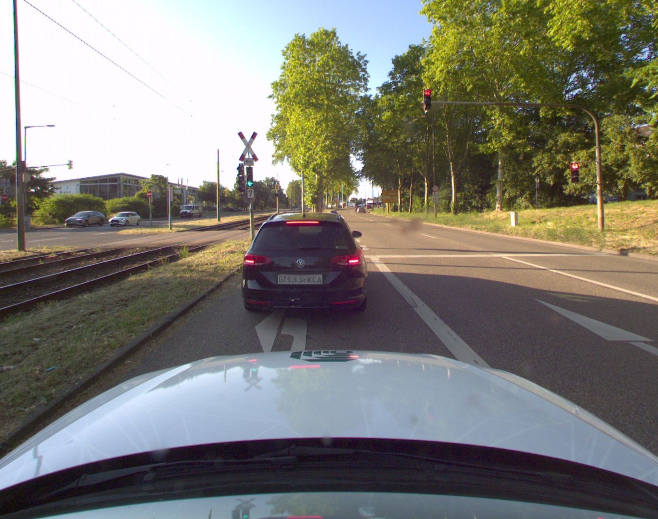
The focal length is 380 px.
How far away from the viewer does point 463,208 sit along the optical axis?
54.9 metres

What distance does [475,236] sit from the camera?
19.3 m

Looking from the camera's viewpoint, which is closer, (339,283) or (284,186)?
(339,283)

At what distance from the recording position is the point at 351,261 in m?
5.08

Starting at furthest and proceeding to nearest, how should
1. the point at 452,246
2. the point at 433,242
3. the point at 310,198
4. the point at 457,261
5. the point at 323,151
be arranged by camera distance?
the point at 310,198, the point at 323,151, the point at 433,242, the point at 452,246, the point at 457,261

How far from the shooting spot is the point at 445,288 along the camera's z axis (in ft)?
23.5

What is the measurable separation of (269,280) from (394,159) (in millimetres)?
60270

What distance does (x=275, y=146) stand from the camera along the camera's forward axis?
59215mm

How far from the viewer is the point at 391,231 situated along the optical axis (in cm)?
2337

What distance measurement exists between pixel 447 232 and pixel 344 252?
1842 cm

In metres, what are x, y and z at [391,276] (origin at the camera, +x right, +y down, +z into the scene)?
(1.36, 0.37, 8.49)

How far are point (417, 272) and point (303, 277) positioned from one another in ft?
15.2

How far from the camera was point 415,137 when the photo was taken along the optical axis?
179 ft

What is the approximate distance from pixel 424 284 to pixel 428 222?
27796 millimetres

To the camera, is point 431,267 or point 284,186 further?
point 284,186

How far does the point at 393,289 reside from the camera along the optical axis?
23.6 feet

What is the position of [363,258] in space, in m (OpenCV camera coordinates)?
(0.49, -0.01, 5.46)

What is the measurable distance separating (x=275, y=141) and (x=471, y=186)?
30.3 meters

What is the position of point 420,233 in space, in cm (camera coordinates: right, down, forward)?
(505, -140, 2134)

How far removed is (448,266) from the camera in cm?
970

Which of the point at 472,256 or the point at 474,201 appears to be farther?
the point at 474,201

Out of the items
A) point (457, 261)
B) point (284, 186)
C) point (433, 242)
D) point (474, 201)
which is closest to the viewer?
point (457, 261)

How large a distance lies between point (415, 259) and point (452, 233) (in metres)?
11.0
